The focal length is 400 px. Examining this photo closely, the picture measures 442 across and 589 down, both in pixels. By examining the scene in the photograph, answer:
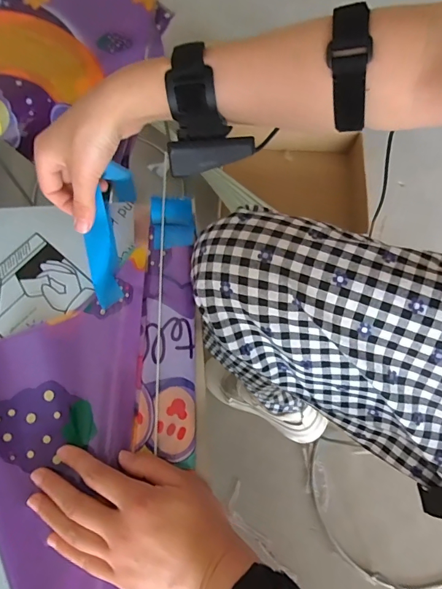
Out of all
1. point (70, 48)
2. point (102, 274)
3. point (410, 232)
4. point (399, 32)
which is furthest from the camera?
point (410, 232)

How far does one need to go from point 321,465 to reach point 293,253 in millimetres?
598

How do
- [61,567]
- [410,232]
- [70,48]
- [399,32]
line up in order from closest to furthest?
1. [399,32]
2. [61,567]
3. [70,48]
4. [410,232]

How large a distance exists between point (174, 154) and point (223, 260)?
0.318 feet

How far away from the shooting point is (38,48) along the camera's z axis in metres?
0.52

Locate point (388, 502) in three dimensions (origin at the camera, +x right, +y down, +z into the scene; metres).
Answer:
(0.296, 0.369, 0.708)

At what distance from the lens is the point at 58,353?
1.170 ft

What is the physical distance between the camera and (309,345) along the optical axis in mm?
317

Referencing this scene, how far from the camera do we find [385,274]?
0.29 metres

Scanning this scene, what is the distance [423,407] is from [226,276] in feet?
0.62

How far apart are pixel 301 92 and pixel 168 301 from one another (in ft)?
0.67

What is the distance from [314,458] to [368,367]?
53.7cm

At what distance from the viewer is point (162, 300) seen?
0.37 metres

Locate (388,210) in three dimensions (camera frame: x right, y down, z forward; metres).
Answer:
(0.434, -0.218, 1.035)

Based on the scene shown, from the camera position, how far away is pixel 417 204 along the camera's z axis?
101.7 cm

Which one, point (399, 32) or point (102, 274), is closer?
point (399, 32)

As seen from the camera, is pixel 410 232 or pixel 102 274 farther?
pixel 410 232

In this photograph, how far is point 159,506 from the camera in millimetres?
290

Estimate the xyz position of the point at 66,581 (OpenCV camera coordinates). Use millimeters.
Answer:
(-119, 220, 307)

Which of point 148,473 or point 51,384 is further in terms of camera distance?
point 51,384

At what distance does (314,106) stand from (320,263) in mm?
110

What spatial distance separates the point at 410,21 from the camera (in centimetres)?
24.2

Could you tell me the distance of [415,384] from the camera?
0.31 meters
